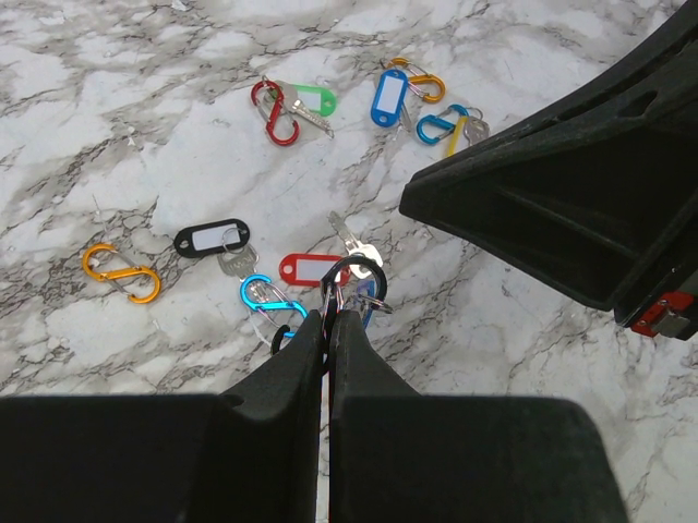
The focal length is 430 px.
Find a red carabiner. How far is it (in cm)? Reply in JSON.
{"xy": [265, 82], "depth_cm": 31.1}
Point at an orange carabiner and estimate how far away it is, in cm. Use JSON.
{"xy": [110, 277], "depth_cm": 26.4}
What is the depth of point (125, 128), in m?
0.292
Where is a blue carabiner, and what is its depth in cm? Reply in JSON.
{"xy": [434, 120], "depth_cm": 33.5}
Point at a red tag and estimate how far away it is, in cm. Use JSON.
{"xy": [299, 269], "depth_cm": 29.1}
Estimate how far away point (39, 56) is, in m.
0.291
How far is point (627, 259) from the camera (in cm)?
13.3
